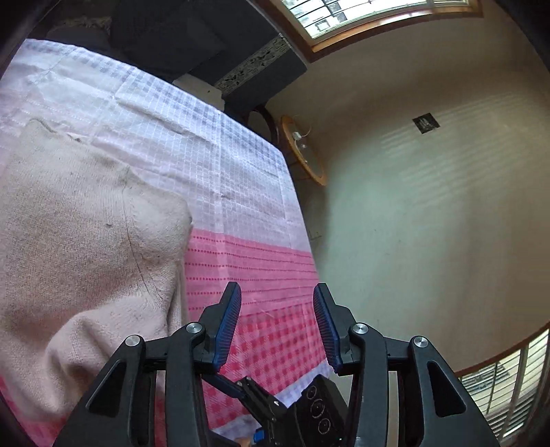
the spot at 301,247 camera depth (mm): 552
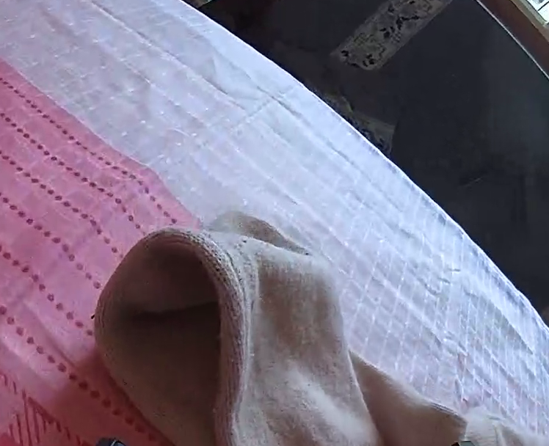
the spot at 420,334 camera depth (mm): 310
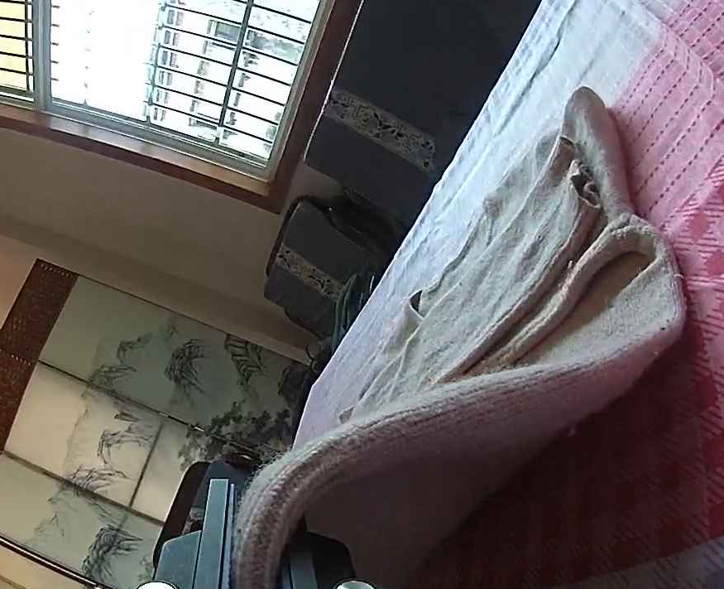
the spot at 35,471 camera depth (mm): 1928
